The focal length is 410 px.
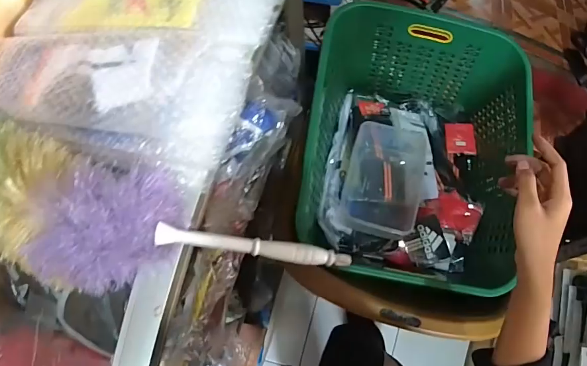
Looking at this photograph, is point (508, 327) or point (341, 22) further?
point (341, 22)

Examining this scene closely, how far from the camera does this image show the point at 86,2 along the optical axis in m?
0.445

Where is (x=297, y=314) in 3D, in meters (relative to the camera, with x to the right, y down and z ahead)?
(0.013, 0.446, 1.342)

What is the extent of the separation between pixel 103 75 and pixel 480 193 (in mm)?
815

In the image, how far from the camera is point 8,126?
38.6 centimetres

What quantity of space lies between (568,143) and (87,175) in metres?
1.264

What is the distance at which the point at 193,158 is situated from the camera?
1.304 feet

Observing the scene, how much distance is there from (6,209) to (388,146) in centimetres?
77.1

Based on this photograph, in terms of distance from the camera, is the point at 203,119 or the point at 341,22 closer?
the point at 203,119

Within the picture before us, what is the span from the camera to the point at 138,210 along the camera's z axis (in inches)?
14.20

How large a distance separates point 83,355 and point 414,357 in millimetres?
1109

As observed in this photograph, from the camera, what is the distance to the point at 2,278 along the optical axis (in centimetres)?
45.5

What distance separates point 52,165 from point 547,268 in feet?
1.631

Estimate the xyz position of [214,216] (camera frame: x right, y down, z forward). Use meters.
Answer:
(-0.109, 0.045, 0.554)

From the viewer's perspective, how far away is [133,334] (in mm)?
365

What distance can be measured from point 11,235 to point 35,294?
0.382 feet

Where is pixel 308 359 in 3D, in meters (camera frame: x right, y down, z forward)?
(0.052, 0.580, 1.253)

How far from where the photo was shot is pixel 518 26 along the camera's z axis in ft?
4.125

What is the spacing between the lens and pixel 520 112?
0.768 meters

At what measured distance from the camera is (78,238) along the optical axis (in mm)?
333
